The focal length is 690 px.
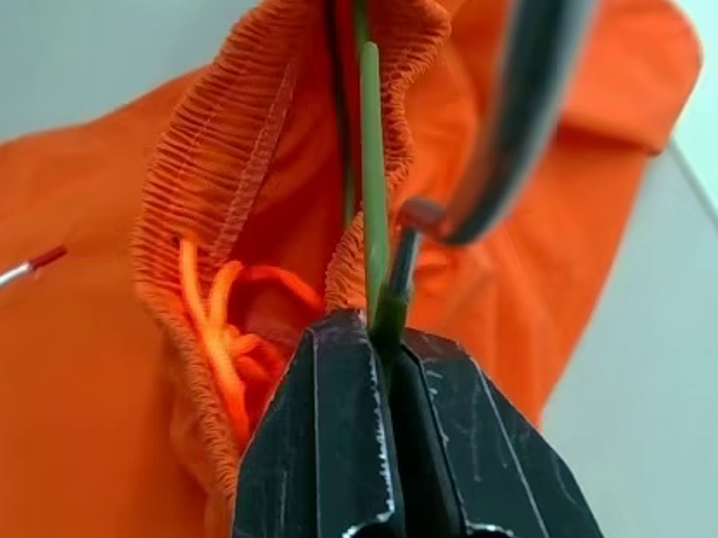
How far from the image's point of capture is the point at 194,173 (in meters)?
0.14

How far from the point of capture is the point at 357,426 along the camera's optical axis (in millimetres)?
65

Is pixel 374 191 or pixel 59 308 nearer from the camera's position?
pixel 374 191

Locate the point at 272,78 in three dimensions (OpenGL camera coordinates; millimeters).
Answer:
(-17, 37, -134)

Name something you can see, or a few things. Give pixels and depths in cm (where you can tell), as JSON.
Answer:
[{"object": "thin wire hanger", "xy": [372, 142]}, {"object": "gathered waistband", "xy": [243, 161], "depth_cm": 13.8}]

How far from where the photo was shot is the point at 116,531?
20.6 centimetres

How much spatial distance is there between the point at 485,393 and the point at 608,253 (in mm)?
208

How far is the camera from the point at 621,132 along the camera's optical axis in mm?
265

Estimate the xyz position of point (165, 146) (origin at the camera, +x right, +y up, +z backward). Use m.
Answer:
(-0.039, 0.024, -0.135)

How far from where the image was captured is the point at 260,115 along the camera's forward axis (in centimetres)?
13.6

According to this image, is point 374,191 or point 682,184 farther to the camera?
point 682,184

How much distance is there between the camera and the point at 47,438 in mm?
214

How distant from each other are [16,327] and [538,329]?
6.99 inches

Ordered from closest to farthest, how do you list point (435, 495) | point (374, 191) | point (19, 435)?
point (435, 495)
point (374, 191)
point (19, 435)

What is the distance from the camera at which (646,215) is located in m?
0.28

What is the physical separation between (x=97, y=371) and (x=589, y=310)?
17.6cm

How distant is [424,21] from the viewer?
132mm

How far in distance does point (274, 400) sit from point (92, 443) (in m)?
0.17
